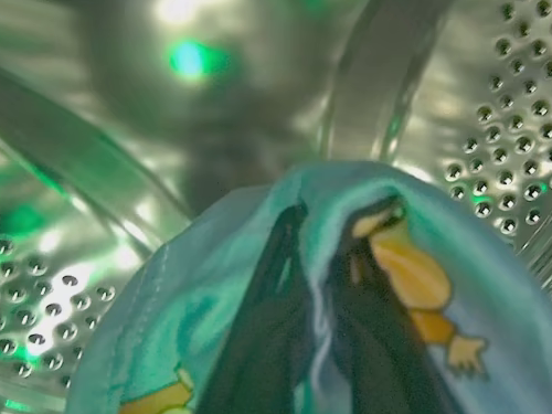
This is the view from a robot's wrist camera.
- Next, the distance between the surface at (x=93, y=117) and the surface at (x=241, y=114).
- approximately 7.2 cm
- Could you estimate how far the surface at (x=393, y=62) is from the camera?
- approximately 26.3 cm
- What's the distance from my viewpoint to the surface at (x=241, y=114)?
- approximately 26.5 cm
